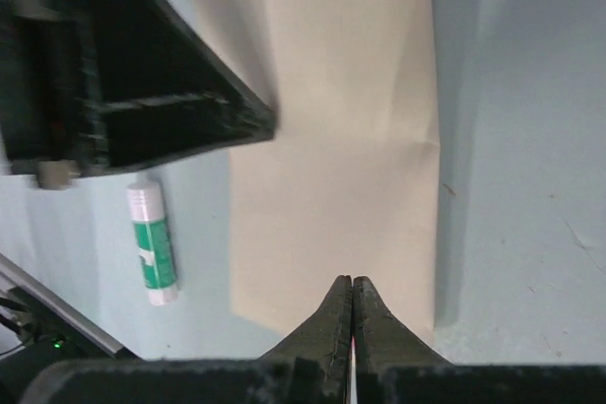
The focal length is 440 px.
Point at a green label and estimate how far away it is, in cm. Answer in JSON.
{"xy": [151, 231], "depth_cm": 27.4}
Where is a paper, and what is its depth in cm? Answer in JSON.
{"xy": [327, 49], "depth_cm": 18.9}
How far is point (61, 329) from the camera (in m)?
0.40
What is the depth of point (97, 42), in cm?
13.7
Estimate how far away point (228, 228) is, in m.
0.26
